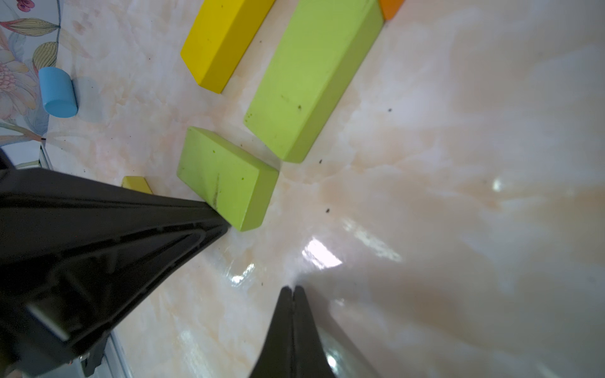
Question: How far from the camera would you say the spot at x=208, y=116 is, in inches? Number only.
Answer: 5.3

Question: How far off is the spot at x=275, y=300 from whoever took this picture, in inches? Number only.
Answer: 4.2

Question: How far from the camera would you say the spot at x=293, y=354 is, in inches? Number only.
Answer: 2.9

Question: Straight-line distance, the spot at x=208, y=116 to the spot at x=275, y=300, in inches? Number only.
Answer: 4.3

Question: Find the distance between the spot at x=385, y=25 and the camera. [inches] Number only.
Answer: 3.1

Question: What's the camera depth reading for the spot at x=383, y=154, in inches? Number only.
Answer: 3.1

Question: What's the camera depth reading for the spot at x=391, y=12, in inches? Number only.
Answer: 3.0

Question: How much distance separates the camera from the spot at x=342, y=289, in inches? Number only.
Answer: 3.4

